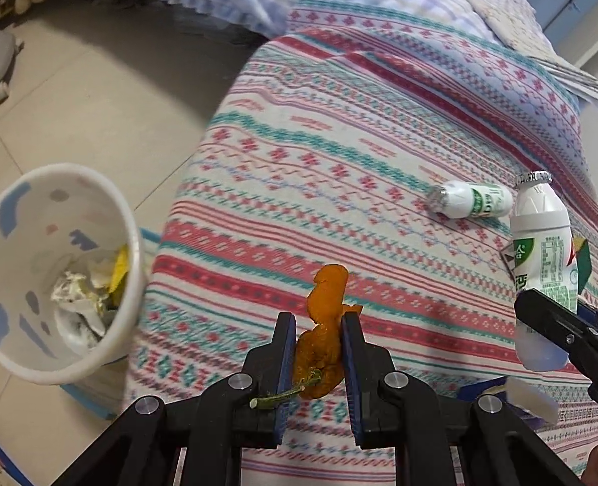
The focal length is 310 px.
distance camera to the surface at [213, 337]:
0.18 metres
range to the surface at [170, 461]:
0.06 metres
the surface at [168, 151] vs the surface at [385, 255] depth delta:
0.31 metres
